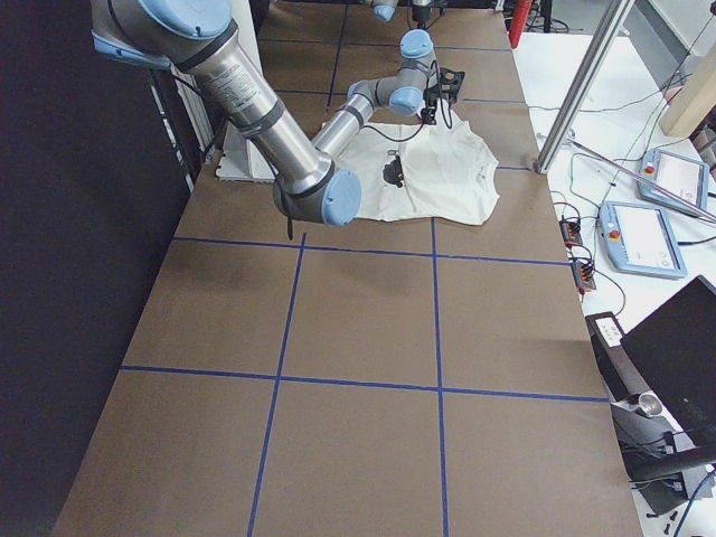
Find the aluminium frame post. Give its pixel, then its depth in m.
(609, 35), 1.042 m
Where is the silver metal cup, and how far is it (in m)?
(647, 404), 1.066 m
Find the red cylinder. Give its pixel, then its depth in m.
(516, 29), 2.046 m
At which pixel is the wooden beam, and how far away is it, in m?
(695, 99), 1.586 m
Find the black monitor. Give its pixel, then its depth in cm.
(672, 349), 87.5 cm
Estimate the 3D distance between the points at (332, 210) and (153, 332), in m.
0.637
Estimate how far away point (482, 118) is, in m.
1.627
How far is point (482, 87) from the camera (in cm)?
175.5
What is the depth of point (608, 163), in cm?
159.8
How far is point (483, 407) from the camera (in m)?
0.983
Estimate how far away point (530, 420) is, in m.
0.967
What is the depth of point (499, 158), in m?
1.488
